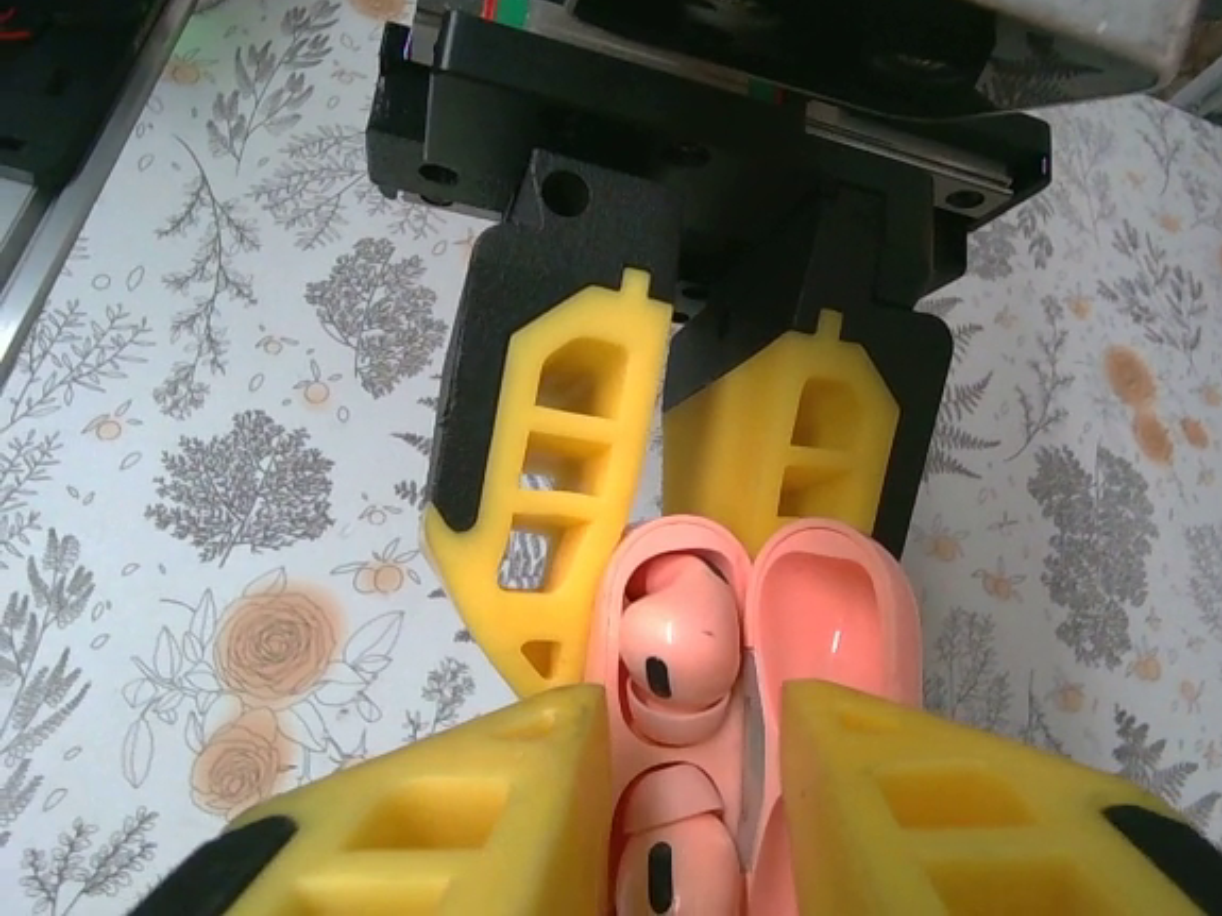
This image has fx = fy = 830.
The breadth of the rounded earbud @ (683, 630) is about 0.014 m.
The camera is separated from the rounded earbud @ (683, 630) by 0.097 m.
